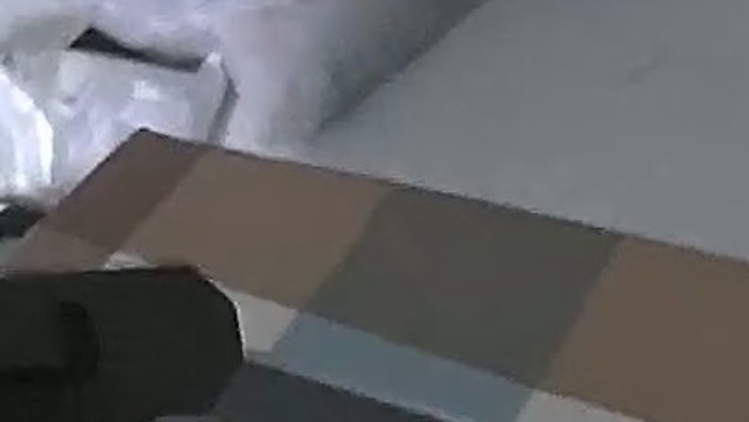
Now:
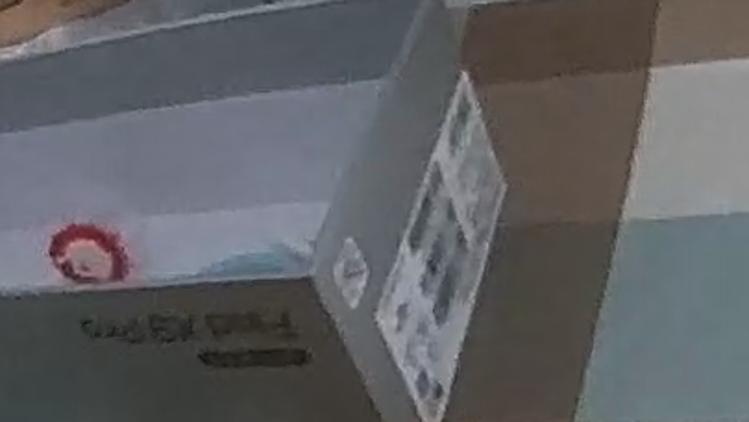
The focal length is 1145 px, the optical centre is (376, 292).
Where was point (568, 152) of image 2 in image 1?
out of view
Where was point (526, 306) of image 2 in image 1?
out of view
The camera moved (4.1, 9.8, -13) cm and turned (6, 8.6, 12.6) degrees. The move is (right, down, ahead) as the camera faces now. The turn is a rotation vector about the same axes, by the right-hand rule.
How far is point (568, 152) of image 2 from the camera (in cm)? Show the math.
In image 1: out of view, so can't triangulate
Estimated depth ≈ 29.1 cm
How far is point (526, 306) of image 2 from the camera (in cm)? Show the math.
In image 1: out of view, so can't triangulate
Estimated depth ≈ 25.7 cm
